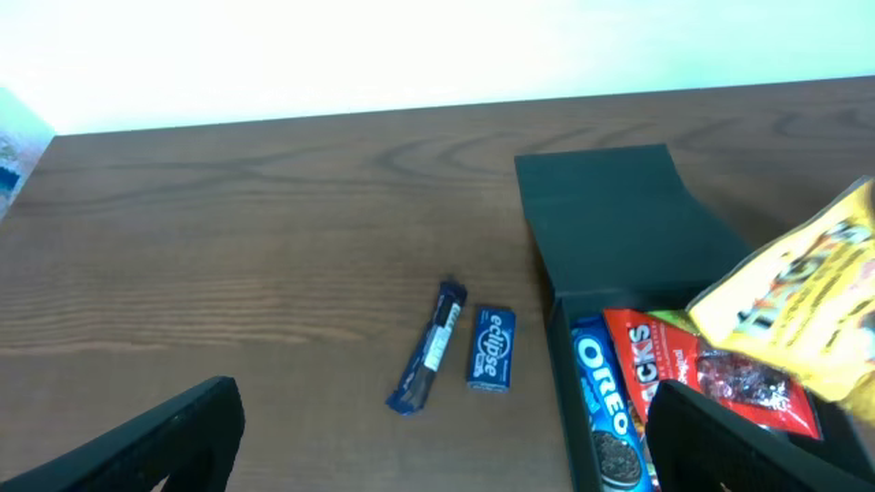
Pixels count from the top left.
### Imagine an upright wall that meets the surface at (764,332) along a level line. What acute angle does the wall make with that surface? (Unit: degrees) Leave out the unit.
60

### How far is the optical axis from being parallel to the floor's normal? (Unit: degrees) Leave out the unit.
32

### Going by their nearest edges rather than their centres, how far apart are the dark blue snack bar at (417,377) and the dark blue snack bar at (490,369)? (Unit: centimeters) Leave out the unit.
1.7

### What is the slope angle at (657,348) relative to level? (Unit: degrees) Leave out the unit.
16

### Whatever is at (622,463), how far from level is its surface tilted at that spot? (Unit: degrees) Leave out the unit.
17

